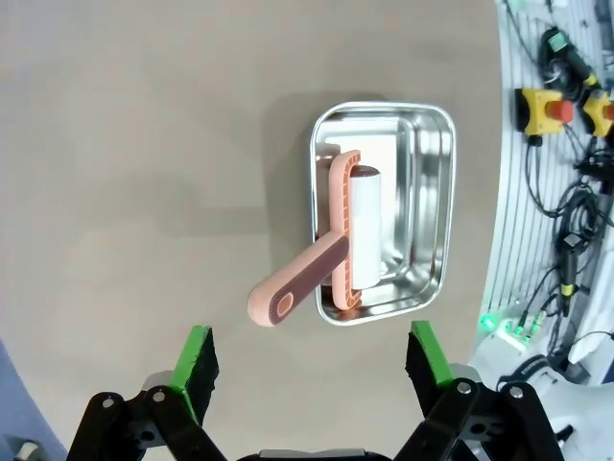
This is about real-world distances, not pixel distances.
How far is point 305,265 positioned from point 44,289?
0.859 ft

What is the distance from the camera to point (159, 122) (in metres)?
0.258

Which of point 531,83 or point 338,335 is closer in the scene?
point 338,335

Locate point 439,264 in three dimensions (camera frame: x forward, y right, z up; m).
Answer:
(0.311, 0.126, -0.027)

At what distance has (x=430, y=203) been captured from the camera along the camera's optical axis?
1.030 ft

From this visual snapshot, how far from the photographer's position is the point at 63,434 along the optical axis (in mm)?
322

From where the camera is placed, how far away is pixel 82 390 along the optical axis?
31.2 cm

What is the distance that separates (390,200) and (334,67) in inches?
5.44

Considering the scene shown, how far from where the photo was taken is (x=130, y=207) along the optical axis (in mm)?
273

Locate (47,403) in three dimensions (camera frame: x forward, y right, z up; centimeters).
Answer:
(30.4, -31.5, -20.4)

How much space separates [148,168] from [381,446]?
0.500 m

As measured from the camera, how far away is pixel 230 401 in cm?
36.4

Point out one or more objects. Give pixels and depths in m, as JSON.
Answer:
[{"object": "pan", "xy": [427, 212], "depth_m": 0.320}]

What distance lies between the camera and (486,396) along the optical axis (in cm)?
9.2

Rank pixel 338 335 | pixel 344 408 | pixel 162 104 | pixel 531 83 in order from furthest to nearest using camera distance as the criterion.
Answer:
pixel 531 83 > pixel 344 408 > pixel 338 335 > pixel 162 104

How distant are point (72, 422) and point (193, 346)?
37.2 centimetres

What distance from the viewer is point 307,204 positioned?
1.028ft

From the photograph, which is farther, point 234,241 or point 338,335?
point 338,335
